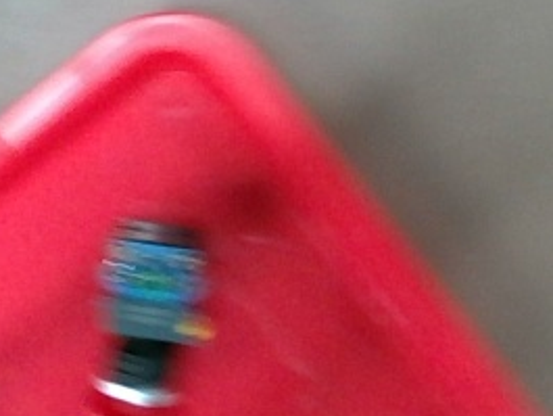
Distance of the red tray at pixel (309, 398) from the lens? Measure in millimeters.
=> Close to 356 mm.
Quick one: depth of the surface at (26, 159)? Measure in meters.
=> Around 0.310 m.
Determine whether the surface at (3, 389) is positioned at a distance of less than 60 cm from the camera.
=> yes
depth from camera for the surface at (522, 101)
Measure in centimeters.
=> 33.3 cm or so.
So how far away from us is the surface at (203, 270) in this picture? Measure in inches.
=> Estimated at 13.3 in.
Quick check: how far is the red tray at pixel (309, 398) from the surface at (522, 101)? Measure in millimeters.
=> Roughly 154 mm in a straight line.
